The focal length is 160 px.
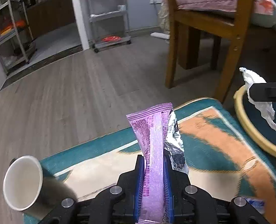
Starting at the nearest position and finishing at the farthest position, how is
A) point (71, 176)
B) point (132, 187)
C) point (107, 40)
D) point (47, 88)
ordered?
point (132, 187) < point (71, 176) < point (47, 88) < point (107, 40)

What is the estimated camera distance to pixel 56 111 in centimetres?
78.4

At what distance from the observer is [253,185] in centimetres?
20.5

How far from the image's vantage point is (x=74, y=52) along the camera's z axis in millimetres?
1404

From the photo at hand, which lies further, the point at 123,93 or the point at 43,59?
the point at 43,59

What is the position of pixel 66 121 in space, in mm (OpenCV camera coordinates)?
(-354, 42, 719)

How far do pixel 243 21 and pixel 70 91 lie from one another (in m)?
0.931

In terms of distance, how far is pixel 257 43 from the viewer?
0.371 meters

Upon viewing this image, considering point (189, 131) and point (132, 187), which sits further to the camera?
point (189, 131)

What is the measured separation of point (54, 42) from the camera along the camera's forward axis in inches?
77.07

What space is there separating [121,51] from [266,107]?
1.242m

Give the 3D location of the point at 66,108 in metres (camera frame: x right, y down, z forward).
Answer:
(-0.386, -0.023, 0.791)

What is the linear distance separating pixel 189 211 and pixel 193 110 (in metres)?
0.308

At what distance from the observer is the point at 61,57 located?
1.375 metres

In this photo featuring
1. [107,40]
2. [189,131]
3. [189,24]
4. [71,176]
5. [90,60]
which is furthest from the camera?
[107,40]

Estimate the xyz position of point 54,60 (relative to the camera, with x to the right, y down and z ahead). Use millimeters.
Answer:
(-867, -539, 1381)

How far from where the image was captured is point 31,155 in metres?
0.590

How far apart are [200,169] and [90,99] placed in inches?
27.54

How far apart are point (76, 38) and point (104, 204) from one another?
2184 mm

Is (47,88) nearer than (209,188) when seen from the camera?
No

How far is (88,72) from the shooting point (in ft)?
3.416

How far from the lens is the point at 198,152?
0.910 ft

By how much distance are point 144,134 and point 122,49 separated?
127.6cm
